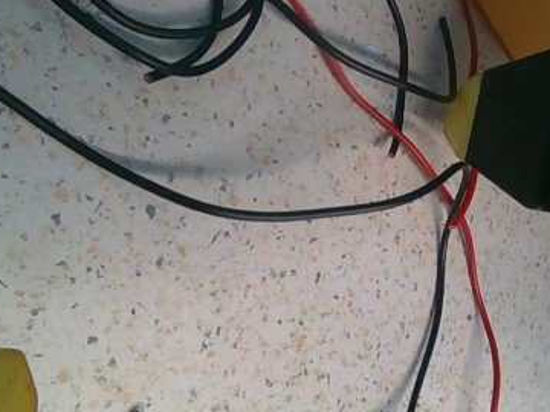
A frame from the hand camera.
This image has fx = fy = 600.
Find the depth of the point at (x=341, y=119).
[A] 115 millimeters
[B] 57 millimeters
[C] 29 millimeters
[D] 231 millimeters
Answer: [D]
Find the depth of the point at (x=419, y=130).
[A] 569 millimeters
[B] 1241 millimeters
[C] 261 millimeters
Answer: [C]
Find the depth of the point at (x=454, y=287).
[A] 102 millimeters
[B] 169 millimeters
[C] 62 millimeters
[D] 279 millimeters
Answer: [D]
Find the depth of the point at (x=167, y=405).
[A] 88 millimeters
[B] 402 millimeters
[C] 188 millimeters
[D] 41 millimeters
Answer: [C]
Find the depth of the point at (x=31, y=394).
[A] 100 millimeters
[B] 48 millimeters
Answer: [A]
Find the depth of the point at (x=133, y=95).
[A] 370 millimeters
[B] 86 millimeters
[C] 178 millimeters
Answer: [C]
